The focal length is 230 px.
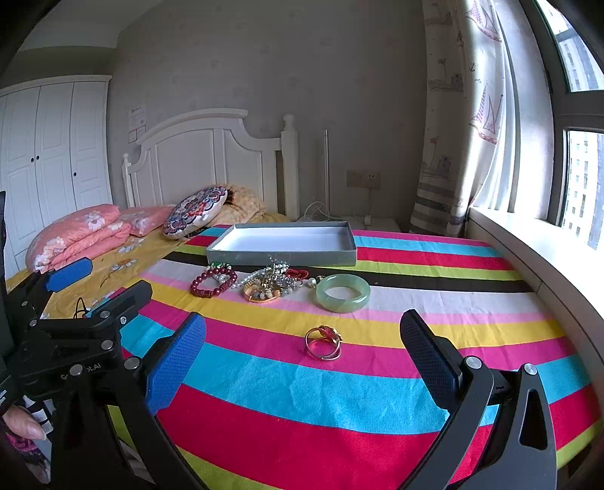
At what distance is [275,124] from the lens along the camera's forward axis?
113.4 centimetres

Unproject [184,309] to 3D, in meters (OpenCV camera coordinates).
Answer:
(-0.178, 0.091, 0.308)

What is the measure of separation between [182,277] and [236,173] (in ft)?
3.348

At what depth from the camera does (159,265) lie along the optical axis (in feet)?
1.459

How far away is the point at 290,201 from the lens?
4.102 feet

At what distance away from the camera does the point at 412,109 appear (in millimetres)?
924

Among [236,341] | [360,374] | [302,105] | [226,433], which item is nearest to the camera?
[226,433]

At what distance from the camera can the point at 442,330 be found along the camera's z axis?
24.5 cm

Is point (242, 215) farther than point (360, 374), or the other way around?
point (242, 215)

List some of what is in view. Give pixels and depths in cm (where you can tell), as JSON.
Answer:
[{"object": "window sill", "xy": [529, 245]}, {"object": "dark red bead bracelet", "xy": [211, 285]}, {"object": "shallow grey box", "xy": [283, 245]}, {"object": "red stone", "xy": [325, 341], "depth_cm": 25.2}, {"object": "gold disc", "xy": [266, 285], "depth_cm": 35.2}, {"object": "pale green bangle", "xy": [342, 293]}]

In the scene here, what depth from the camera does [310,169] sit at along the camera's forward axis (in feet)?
3.889

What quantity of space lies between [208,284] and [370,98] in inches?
44.34

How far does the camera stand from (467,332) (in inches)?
9.15

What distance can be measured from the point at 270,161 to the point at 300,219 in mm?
362

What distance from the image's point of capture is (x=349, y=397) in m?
0.182

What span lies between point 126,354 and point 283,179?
1.144 meters

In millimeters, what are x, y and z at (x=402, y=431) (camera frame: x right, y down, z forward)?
(84, 155, 139)

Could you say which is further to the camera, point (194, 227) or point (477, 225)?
point (194, 227)
